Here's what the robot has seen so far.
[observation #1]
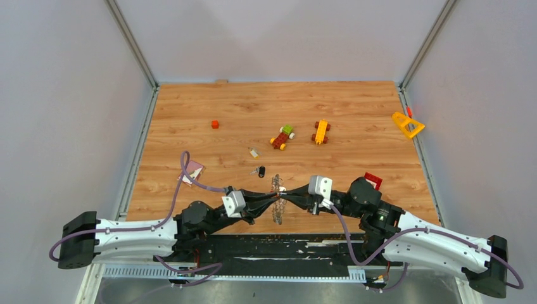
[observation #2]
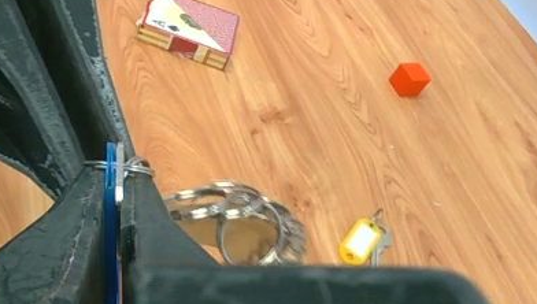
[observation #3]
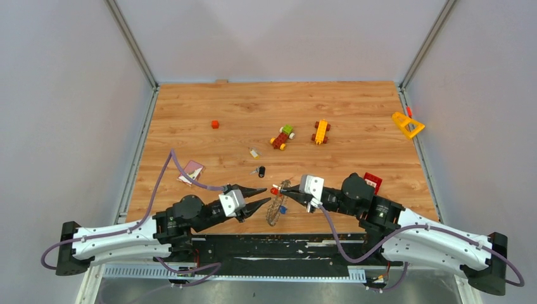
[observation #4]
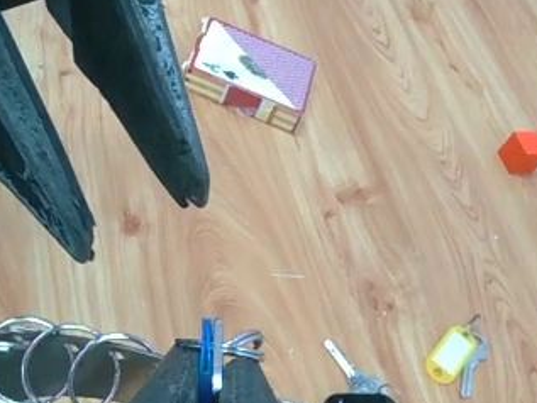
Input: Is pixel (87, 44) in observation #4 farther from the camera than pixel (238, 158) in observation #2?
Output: No
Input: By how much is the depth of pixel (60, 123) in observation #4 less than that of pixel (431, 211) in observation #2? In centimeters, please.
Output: 7.7 centimetres
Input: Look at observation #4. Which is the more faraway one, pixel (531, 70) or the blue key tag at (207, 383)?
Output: Pixel (531, 70)
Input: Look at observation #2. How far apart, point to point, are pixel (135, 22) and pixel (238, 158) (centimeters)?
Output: About 17.3 centimetres
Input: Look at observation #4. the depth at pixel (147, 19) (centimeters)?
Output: About 15.1 centimetres
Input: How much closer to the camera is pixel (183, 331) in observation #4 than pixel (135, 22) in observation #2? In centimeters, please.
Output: 13.8 centimetres
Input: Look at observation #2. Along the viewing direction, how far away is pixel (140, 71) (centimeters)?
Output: About 51.7 centimetres
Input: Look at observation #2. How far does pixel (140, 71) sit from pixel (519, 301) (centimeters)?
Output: About 36.4 centimetres
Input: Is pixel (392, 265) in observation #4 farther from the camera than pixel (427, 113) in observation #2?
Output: No
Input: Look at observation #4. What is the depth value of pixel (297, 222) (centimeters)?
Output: About 49.5 centimetres
